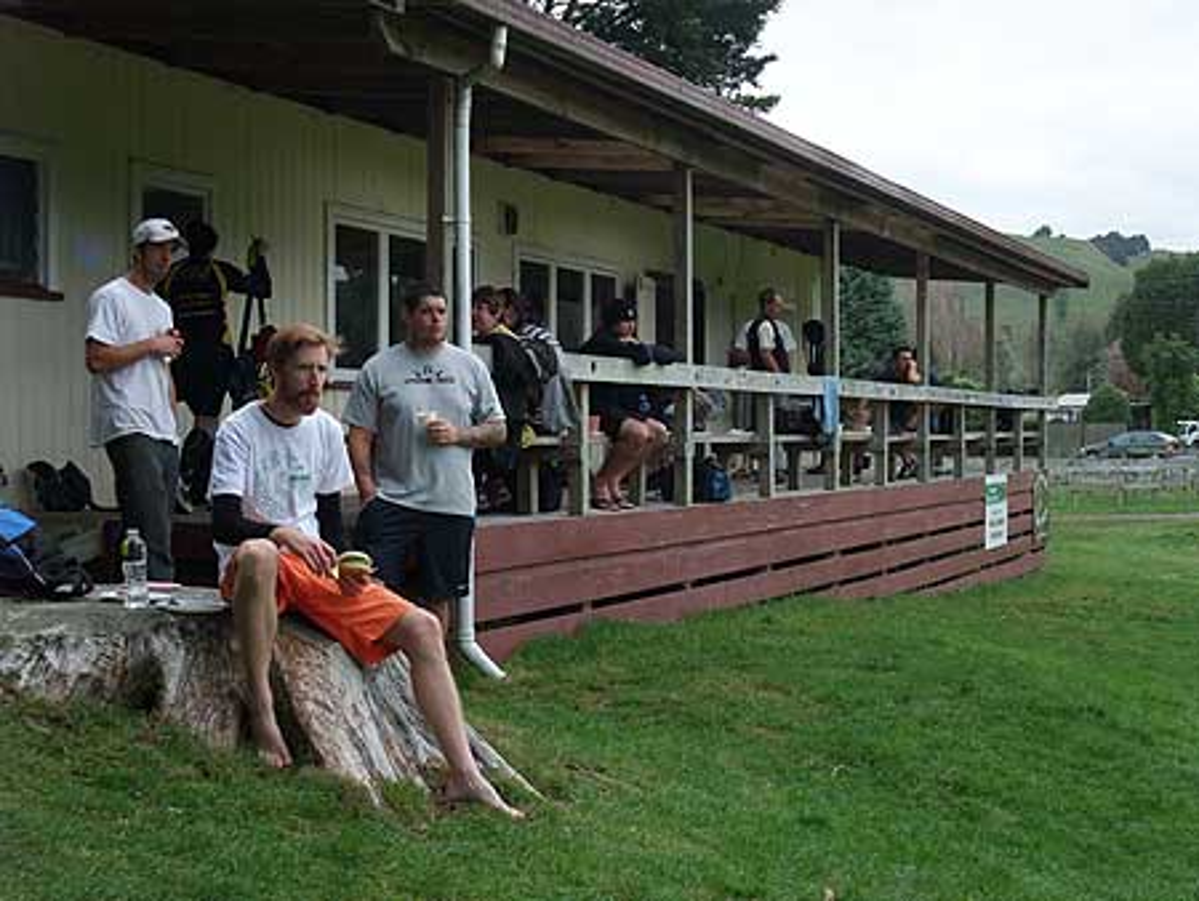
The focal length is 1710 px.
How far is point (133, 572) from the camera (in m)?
5.645
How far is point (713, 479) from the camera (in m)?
11.430
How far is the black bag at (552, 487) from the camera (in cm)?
963.3
